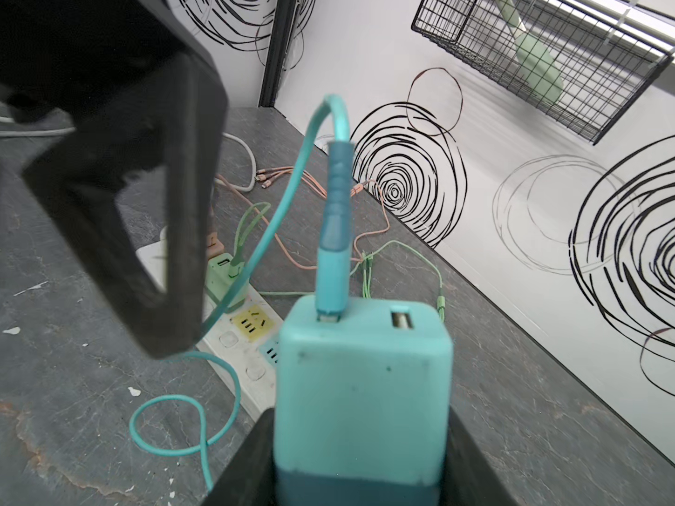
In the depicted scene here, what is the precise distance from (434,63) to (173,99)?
2.028 ft

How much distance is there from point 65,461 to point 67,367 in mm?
73

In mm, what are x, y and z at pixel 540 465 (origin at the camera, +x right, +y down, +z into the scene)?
(256, 250, 387)

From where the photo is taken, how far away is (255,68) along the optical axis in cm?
78.5

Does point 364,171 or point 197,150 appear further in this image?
point 364,171

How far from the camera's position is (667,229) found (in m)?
0.427

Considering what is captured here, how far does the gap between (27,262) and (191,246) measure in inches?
14.74

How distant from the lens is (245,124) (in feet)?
2.291

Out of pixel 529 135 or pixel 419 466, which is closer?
pixel 419 466

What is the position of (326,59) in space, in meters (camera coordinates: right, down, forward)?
(-0.024, -0.434, 0.737)

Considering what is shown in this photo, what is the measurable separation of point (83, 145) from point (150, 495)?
0.869ft

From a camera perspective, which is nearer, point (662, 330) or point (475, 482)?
point (475, 482)

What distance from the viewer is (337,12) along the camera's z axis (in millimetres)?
688

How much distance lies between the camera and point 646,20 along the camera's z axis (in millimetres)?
353

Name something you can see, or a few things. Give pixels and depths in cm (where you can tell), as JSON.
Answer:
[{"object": "teal cable", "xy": [332, 207]}, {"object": "green adapter", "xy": [225, 274]}, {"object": "plug", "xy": [362, 391], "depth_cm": 7.0}]

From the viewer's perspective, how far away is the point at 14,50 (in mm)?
93

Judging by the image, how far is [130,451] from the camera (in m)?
0.268

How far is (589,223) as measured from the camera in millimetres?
487
